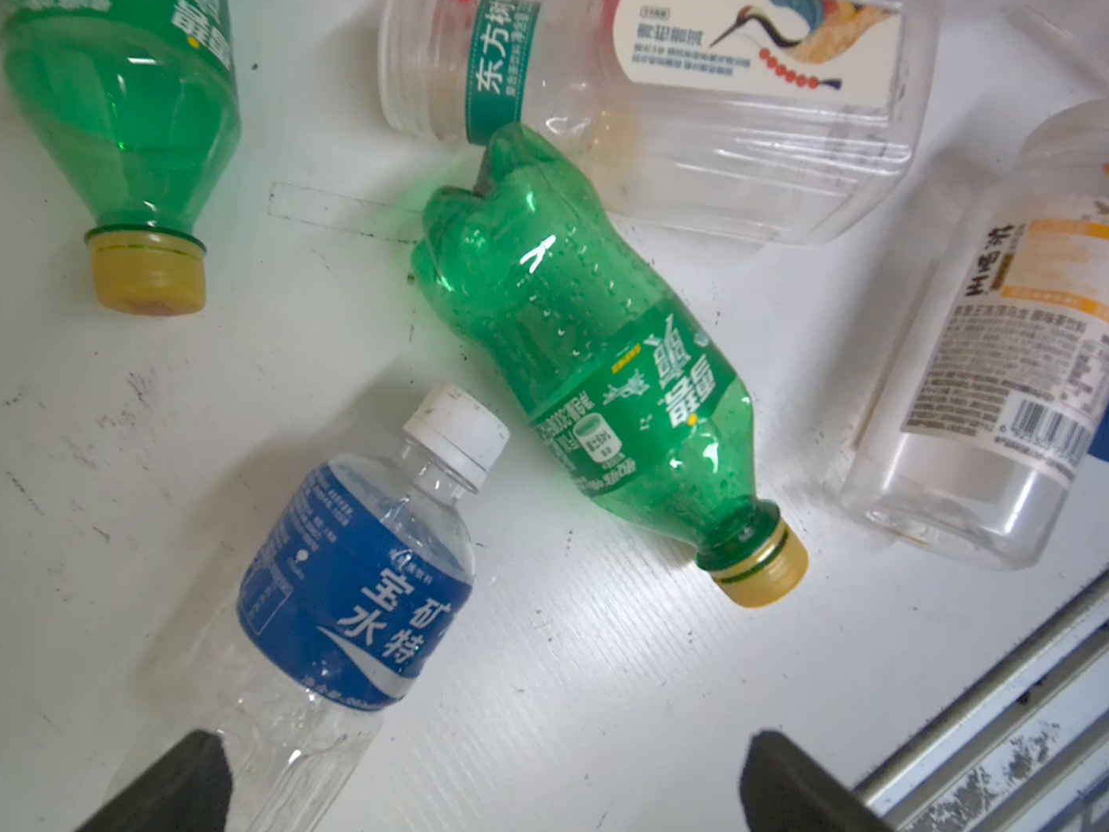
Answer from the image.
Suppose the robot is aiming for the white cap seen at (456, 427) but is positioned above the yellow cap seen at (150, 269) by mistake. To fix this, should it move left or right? Right.
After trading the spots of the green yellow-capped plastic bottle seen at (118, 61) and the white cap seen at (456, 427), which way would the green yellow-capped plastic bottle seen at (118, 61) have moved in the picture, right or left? Right.
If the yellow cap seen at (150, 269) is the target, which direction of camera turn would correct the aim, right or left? Left.
